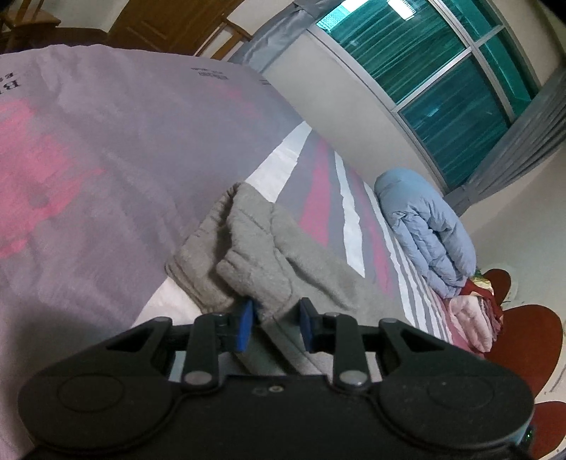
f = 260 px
Point 342,109 is how far from the camera? Reply in plain English. Roughly 4.8 feet.
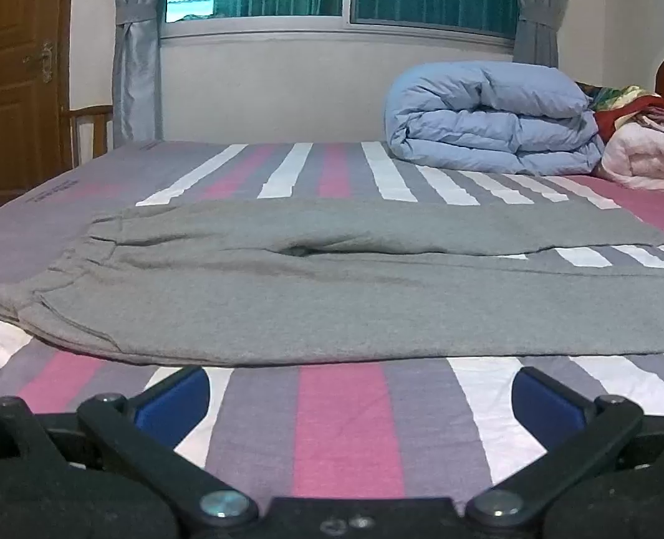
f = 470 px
Point 372,2 is how far from the camera? Reply in plain English. Roughly 5.7 feet.
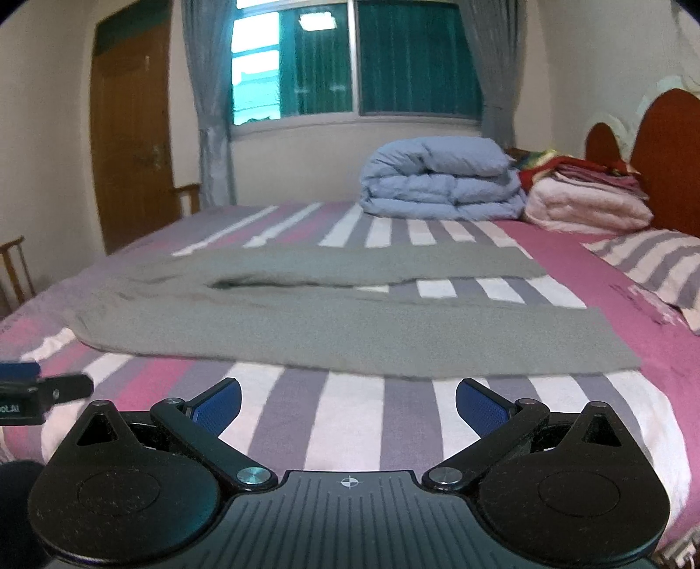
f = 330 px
Point 82,257 is how far from the camera? Reply in plain English. Roughly 6.0 feet.
